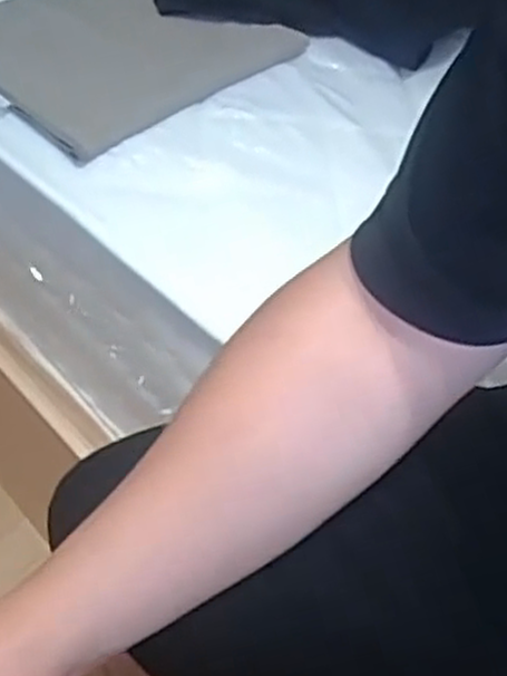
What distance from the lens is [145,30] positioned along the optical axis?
81.3 cm

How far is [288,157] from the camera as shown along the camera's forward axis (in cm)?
74.2

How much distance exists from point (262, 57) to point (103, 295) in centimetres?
29.9

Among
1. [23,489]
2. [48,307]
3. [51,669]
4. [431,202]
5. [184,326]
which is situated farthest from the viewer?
[23,489]

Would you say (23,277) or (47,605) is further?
(23,277)

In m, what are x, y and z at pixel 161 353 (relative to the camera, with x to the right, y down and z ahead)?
(-0.075, 0.011, 0.684)

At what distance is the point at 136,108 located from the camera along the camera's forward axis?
2.416 feet

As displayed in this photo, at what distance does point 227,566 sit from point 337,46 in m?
0.607

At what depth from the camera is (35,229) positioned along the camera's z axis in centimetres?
72.2

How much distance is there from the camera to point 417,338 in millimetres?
379

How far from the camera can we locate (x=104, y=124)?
71.6cm

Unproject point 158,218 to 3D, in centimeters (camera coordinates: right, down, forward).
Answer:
(-7.8, -9.9, 68.6)

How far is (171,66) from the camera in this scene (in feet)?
2.597

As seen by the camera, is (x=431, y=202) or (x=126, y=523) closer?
(x=431, y=202)

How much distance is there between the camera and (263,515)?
399 mm

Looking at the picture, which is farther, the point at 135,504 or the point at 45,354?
the point at 45,354

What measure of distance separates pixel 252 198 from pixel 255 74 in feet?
0.529

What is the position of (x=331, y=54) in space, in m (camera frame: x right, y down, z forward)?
(0.078, -0.286, 0.844)

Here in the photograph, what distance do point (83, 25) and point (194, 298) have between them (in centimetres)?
34.6

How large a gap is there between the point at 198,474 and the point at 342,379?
0.077 metres

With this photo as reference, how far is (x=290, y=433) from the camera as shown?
0.384 metres

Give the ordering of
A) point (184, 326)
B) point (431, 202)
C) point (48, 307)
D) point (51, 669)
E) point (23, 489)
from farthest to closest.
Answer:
point (23, 489) → point (48, 307) → point (184, 326) → point (51, 669) → point (431, 202)

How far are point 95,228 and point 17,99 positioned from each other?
0.163 metres
